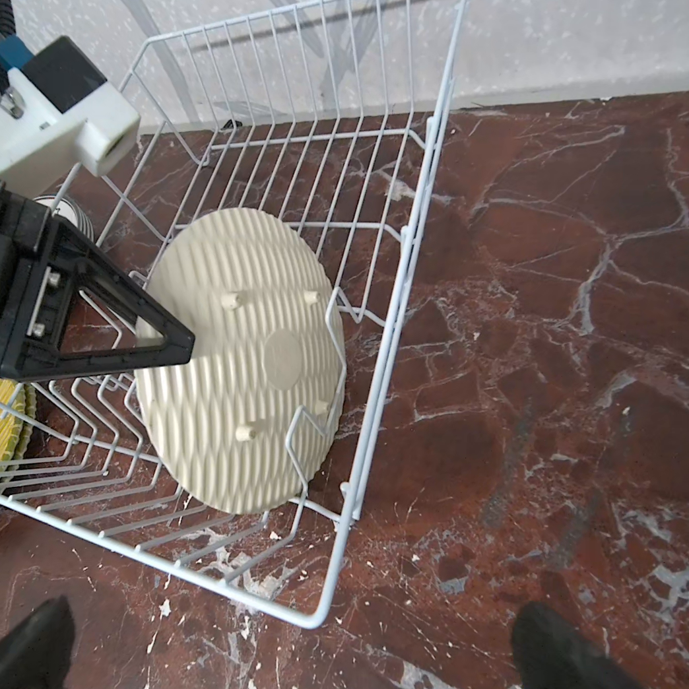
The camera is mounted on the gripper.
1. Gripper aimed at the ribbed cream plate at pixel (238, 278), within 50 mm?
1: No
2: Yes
2: Yes
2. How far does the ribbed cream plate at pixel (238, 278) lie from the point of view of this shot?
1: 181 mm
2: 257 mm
2: 257 mm
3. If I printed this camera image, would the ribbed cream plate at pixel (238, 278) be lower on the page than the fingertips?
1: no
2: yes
1: no
